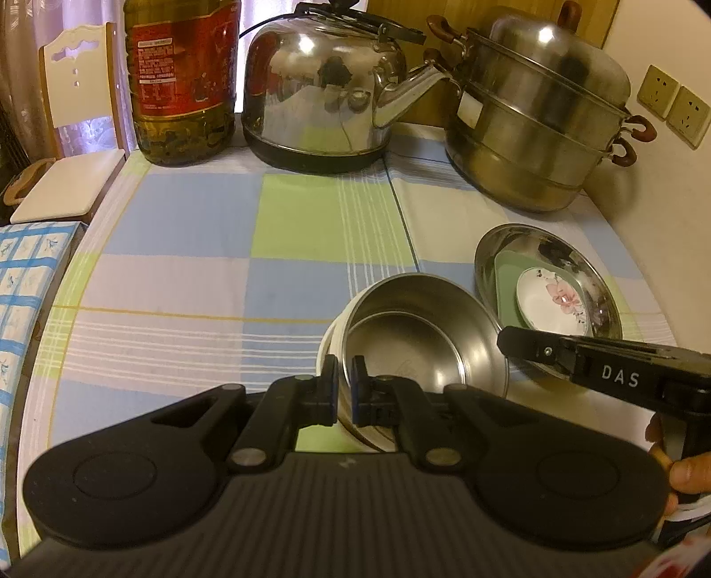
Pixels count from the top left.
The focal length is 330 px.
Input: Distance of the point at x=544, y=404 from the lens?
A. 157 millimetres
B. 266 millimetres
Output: B
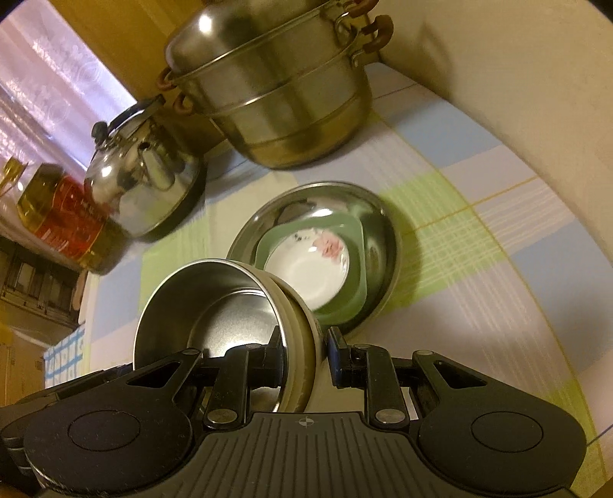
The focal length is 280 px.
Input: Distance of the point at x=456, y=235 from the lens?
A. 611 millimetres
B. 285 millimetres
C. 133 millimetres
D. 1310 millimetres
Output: B
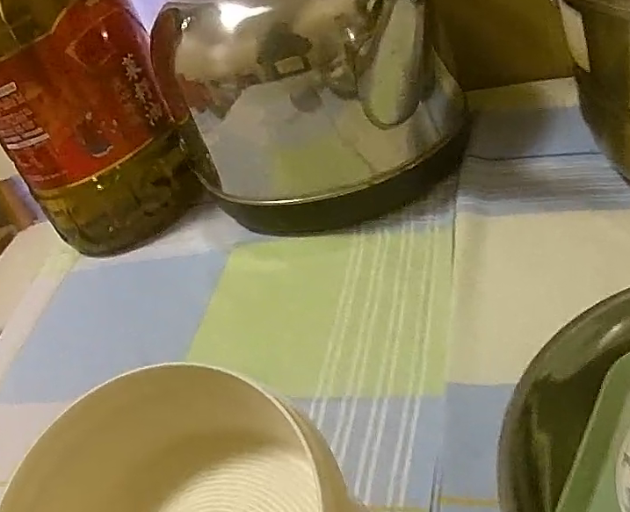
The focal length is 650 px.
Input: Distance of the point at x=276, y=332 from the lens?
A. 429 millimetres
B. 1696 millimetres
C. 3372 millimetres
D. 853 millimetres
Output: A
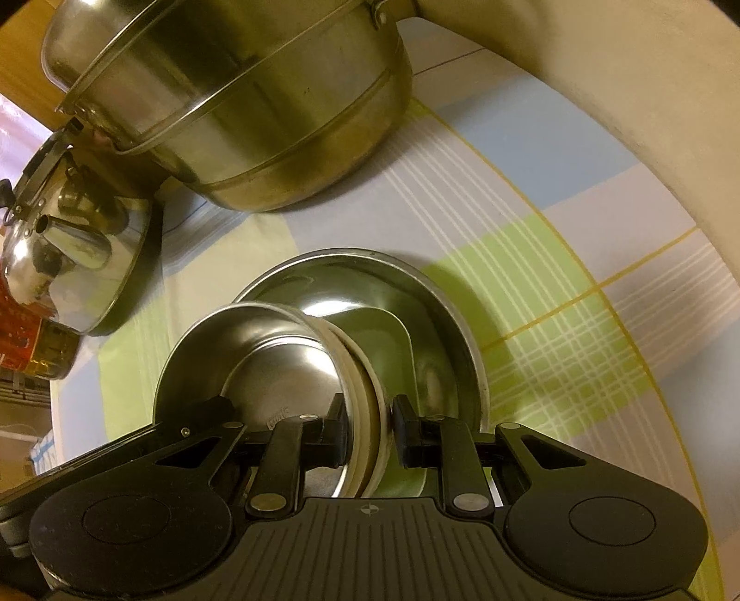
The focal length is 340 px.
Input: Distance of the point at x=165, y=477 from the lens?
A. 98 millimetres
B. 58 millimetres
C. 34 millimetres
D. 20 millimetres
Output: B
